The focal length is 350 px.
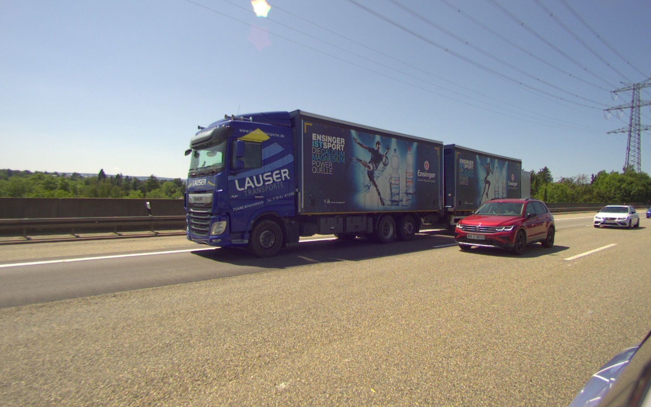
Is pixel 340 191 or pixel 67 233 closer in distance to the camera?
pixel 340 191

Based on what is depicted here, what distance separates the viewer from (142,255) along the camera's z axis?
30.2 ft

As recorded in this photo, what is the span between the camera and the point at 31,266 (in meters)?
7.63

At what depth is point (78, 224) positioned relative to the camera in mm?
12435

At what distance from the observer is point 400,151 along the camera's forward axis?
12989 millimetres

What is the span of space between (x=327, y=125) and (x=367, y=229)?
3.66 m

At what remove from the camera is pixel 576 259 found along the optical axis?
9.36m

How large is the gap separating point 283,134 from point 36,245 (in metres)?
8.53

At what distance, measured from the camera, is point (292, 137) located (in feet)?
32.4

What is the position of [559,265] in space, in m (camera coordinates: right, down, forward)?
(5.50, 1.39, 8.44)

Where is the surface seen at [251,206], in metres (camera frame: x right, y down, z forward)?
(-1.88, 0.08, 8.95)

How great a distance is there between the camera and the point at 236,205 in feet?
28.5

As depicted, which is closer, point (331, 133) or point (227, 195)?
point (227, 195)

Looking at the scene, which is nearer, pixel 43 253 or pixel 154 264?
pixel 154 264

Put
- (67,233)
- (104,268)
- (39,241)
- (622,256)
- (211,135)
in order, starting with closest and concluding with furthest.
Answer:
(104,268)
(211,135)
(622,256)
(39,241)
(67,233)

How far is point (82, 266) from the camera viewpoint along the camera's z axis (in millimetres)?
7736

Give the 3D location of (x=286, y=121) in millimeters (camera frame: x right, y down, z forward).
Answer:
(-1100, -2180, 9803)

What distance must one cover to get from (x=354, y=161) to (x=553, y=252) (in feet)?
21.2

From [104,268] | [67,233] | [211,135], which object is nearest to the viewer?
[104,268]

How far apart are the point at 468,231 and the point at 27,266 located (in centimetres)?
1123

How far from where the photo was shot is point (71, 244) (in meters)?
11.2

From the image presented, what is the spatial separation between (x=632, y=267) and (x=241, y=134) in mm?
9806

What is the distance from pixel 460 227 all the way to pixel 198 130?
27.5 feet
